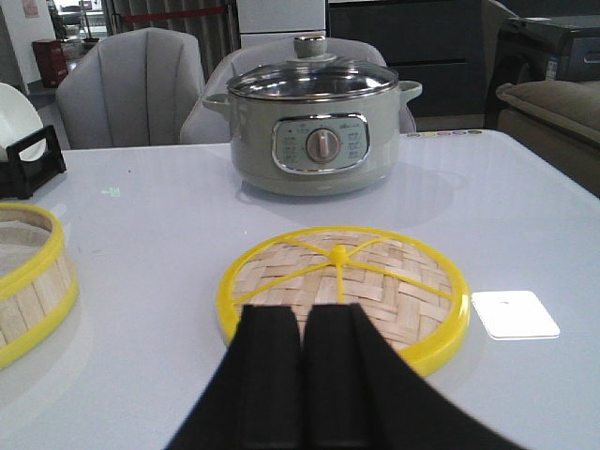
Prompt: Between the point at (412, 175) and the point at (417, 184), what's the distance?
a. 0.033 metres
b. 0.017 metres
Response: a

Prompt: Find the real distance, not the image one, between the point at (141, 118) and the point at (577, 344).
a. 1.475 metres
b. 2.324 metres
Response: a

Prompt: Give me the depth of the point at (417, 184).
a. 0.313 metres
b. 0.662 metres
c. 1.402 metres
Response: b

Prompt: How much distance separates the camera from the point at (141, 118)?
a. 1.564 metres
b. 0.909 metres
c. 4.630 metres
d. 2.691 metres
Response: a

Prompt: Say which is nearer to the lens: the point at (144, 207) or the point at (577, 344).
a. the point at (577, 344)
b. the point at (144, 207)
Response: a

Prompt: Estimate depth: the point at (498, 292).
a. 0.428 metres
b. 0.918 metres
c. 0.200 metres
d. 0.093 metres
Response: a

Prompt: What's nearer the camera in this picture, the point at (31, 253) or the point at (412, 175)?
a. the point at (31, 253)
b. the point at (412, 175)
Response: a

